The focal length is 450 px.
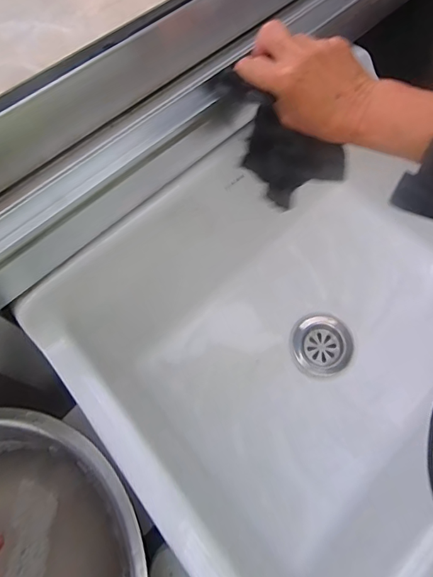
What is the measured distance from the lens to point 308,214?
2.092 feet

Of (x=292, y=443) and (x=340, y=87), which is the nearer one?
(x=340, y=87)

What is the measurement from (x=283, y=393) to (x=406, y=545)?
21.2 centimetres

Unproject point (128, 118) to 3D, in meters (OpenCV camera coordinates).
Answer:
(-0.084, -0.163, 0.404)

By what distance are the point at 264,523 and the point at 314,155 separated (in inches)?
16.29

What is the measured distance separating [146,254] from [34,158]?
0.674 ft

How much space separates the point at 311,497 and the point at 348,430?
10.4 centimetres

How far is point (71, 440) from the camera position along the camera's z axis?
19.39 inches

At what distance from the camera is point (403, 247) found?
63.2cm

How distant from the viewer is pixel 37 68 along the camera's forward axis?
1.346m

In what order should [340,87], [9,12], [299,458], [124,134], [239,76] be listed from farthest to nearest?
[9,12], [299,458], [124,134], [239,76], [340,87]

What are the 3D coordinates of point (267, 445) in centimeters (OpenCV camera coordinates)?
(6.9, 19.2, 63.4)

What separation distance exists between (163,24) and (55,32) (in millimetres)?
1242

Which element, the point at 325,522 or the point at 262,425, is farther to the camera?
the point at 262,425

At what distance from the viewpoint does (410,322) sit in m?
0.662

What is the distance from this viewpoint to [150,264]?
1.866ft

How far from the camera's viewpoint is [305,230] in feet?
2.122

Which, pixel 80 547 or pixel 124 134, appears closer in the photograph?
pixel 124 134

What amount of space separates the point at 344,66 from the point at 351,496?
499mm

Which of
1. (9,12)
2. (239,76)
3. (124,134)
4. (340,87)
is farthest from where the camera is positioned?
(9,12)

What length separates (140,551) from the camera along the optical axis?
0.458 m

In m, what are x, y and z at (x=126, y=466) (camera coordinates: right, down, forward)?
(-0.074, 0.143, 0.431)

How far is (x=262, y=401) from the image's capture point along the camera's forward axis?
0.657 meters
